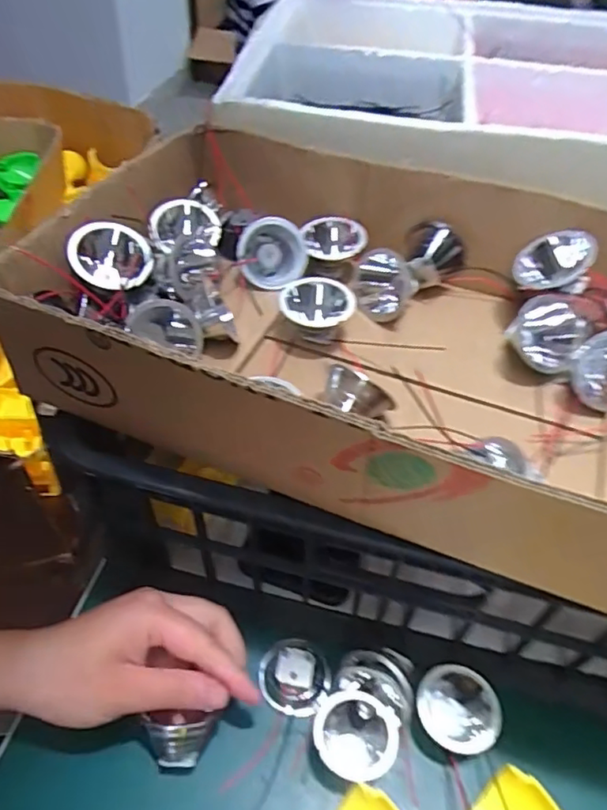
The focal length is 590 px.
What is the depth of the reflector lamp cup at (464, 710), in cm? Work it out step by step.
Opposite edges: (459, 665), (459, 756)
Actual size ≈ 5.2 cm
Size in the image = 756 - 665 = 91 px
Depth = focal length · actual size / size in the image = 590 · 5.2 / 91 = 33.7 cm
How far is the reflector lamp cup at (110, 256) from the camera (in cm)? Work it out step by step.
Opposite edges: (66, 256), (153, 256)
Actual size ≈ 5.1 cm
Size in the image = 153 - 66 = 87 px
Depth = focal length · actual size / size in the image = 590 · 5.1 / 87 = 34.6 cm
